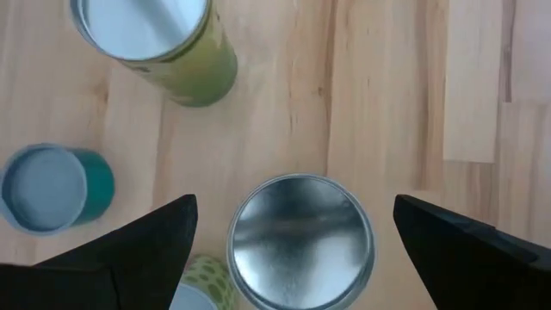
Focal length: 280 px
Input: gap between jaw tips and the wider silvery-topped can at pixel 301,244, in centimetres? Just the number.
Output: 2.9
